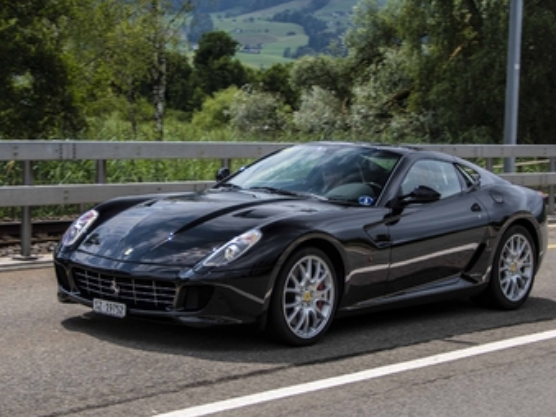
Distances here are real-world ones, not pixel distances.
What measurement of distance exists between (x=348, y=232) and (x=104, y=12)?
1367 inches

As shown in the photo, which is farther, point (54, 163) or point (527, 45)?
point (527, 45)

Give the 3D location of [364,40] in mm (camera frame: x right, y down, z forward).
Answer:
(4053, -7844, 51207)

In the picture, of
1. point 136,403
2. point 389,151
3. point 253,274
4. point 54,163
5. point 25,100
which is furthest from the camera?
point 25,100

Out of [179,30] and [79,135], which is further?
[179,30]

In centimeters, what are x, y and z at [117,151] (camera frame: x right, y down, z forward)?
(-180, -63, 1225)

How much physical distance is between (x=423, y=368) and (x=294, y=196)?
1810 millimetres

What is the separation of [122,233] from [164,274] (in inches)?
26.2

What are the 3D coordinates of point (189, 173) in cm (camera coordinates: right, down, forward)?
(-151, -60, 1870)

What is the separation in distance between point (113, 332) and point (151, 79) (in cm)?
3711

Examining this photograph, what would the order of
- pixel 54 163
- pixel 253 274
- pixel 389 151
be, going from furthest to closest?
1. pixel 54 163
2. pixel 389 151
3. pixel 253 274

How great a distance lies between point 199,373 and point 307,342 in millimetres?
1114

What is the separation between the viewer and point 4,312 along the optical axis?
8.27 metres

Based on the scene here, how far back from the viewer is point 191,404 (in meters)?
5.79

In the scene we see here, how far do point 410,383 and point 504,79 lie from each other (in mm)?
29306

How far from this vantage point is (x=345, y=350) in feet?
24.1

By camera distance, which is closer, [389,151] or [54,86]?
[389,151]

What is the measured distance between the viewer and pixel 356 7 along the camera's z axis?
171 ft

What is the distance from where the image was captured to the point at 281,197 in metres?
8.06

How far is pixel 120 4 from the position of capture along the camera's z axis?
139 feet

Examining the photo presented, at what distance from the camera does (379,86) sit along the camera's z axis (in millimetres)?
44068

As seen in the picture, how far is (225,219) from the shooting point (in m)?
7.37

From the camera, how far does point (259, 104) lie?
51328 millimetres
